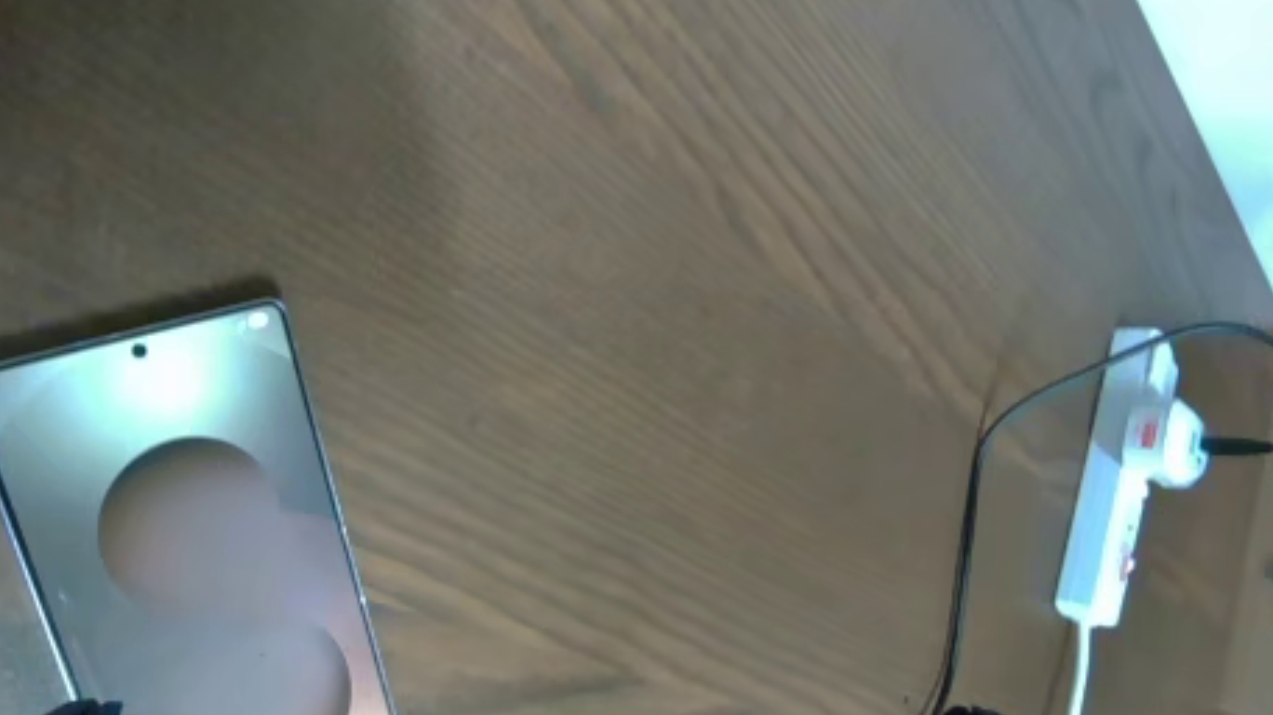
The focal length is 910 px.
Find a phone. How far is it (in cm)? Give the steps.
Pixel: (143, 425)
Edge pixels: (57, 661), (358, 579)
Size in pixels = sqrt((358 - 57)^2 + (661 - 579)^2) = 312 px
Actual size: about 7.9 cm
Depth = focal length * actual size / size in pixels = 910 * 7.9 / 312 = 23.0 cm
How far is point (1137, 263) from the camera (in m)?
0.66
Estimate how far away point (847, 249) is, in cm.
41.9
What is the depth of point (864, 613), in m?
0.45
